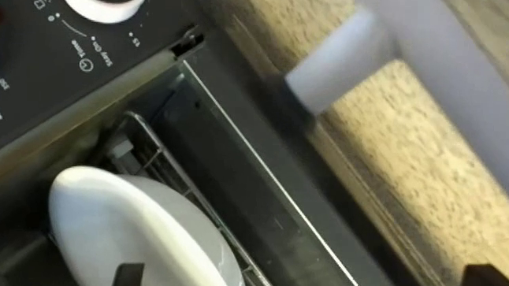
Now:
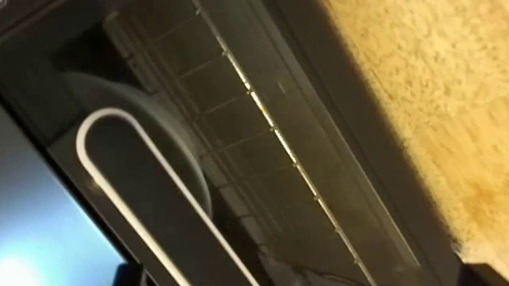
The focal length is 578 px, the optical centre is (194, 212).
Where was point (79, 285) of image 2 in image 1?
out of view
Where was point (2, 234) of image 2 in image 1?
out of view
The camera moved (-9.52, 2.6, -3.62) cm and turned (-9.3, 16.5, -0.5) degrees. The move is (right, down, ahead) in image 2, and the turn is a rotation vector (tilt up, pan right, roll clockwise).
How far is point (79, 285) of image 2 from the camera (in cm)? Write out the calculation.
In image 1: out of view, so can't triangulate
Depth by eye ~ 27.4 cm
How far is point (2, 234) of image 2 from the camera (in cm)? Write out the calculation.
In image 1: out of view, so can't triangulate
Depth by eye ~ 28.3 cm
